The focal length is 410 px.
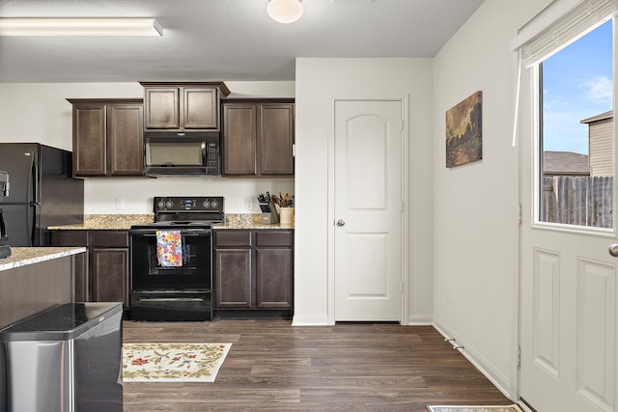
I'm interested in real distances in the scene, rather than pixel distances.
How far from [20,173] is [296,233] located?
8.52 feet

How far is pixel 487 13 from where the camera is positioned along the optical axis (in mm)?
2701

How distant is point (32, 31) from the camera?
301 centimetres

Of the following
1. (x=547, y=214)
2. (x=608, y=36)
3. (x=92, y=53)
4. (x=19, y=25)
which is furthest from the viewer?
(x=92, y=53)

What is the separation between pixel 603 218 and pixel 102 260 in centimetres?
400

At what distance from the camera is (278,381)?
2.58 m

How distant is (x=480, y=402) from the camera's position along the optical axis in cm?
230

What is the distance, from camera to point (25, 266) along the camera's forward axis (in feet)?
5.93

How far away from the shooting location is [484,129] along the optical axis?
9.02ft

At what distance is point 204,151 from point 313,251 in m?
1.50

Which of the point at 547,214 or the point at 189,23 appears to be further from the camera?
the point at 189,23

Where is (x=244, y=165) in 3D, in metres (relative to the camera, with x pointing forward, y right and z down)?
(4.24, -0.66, -0.42)

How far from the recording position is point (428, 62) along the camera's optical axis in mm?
3838

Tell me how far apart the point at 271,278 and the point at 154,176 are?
165 cm

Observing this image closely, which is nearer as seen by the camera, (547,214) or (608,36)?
(608,36)

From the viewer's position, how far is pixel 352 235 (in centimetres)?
385

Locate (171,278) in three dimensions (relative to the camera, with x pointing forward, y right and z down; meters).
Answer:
(3.93, -1.31, 0.69)

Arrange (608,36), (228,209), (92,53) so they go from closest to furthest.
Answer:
(608,36) < (92,53) < (228,209)

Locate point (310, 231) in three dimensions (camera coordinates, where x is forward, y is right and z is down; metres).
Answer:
(3.83, 0.01, 0.23)

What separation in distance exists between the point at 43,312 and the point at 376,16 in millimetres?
2735

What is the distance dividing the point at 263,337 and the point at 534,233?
88.4 inches

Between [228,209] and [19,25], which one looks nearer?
[19,25]

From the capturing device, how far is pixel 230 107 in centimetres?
423
